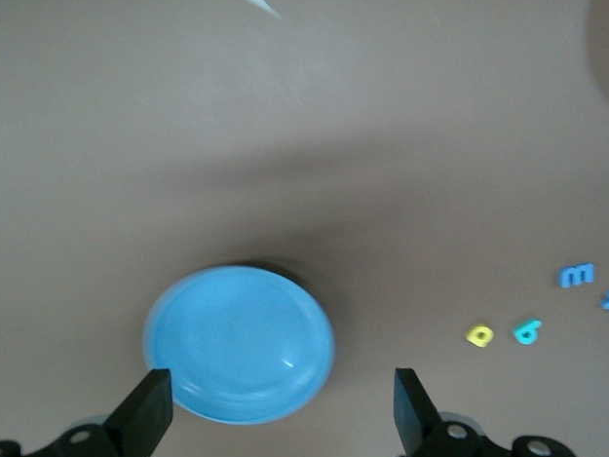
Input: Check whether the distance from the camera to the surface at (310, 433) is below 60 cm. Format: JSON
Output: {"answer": true}
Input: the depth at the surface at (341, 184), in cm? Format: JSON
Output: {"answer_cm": 38.7}
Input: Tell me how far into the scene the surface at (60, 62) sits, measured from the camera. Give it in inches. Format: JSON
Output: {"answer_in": 13.4}
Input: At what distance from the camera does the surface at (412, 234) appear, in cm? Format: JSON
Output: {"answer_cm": 40.5}
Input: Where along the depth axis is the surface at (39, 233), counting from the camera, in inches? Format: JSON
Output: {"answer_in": 15.1}
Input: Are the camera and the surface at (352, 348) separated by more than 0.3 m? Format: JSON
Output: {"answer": true}
